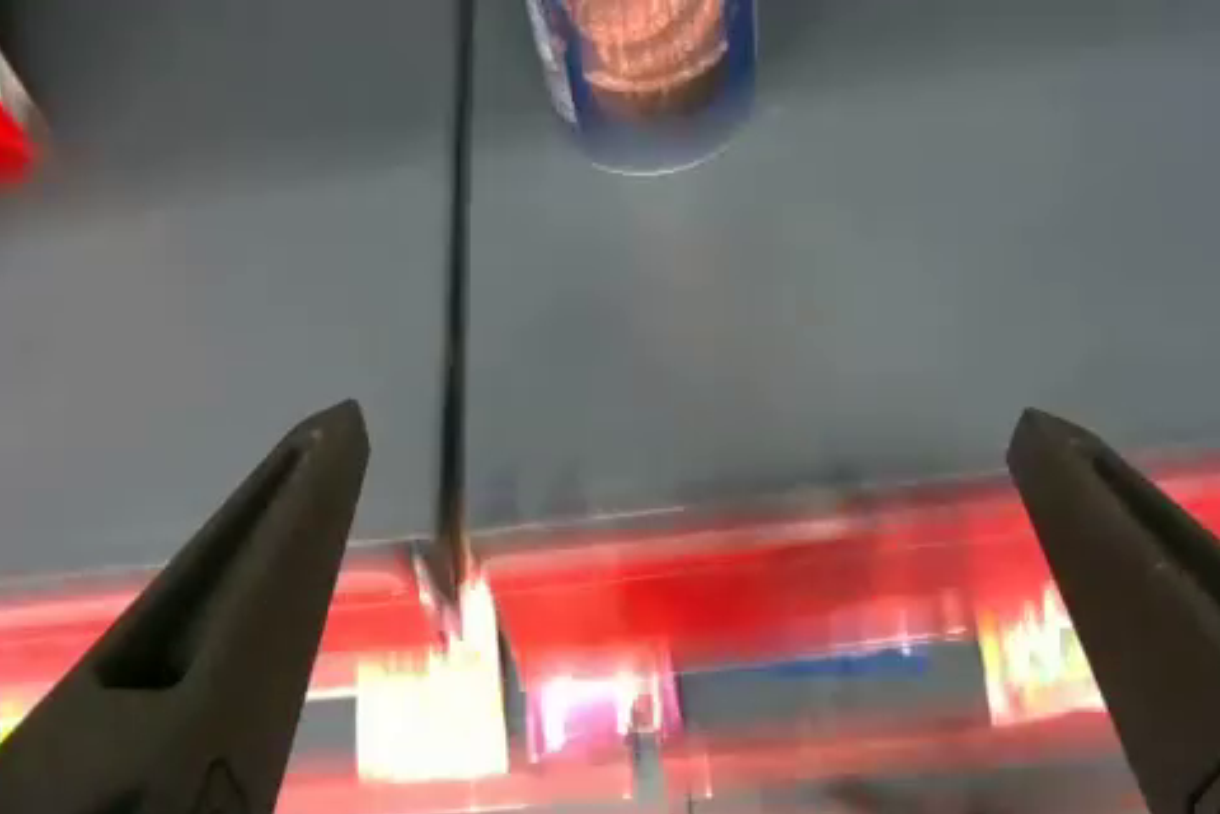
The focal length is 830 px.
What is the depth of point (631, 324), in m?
0.22
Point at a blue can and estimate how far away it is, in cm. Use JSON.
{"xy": [646, 62], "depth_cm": 21.1}
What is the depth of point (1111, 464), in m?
0.11
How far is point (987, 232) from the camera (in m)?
0.21
